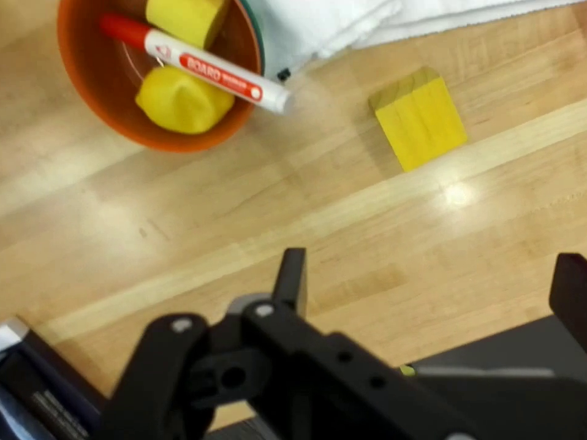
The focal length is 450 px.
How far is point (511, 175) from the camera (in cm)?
38.7
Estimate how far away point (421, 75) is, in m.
0.325
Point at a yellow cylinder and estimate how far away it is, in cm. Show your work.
Location: (186, 18)
Edges: (151, 24), (220, 24)
Apparent span = 220 - 151 = 69 px
True span ≈ 4.0 cm
Distance = focal length · true span / apparent span = 450 · 4.0 / 69 = 26.1 cm
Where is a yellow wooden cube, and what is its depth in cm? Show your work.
Location: (423, 124)
Edges: (385, 135), (452, 101)
Apparent span = √((452 - 385)² + (135 - 101)²) = 75 px
True span ≈ 5.1 cm
Distance = focal length · true span / apparent span = 450 · 5.1 / 75 = 30.6 cm
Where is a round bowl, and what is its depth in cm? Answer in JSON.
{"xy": [83, 79], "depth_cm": 28.4}
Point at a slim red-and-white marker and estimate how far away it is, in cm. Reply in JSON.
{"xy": [203, 67], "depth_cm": 26.9}
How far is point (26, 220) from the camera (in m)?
0.384
